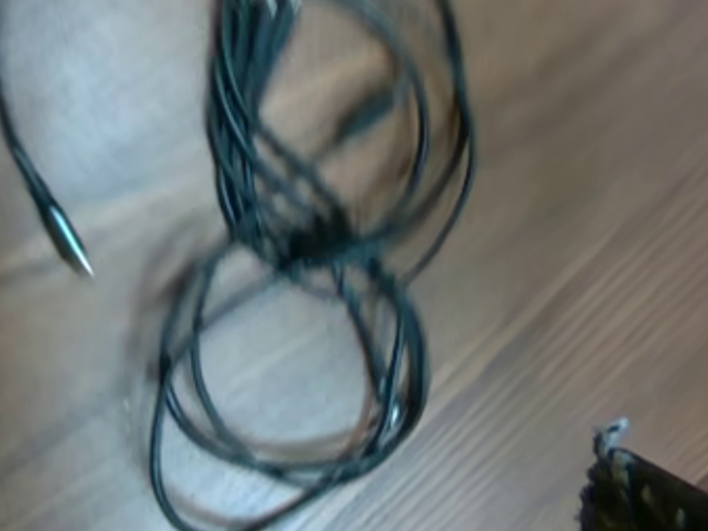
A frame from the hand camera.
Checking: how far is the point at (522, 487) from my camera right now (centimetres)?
Close to 40.7 centimetres.
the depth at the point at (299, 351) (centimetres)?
Approximately 33.0 centimetres.
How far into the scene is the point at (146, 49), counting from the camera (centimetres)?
27.5 centimetres, roughly.
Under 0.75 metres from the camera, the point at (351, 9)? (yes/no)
yes
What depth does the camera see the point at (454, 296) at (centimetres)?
36.5 centimetres.
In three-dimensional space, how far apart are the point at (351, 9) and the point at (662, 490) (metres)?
Straight line: 0.272 metres.
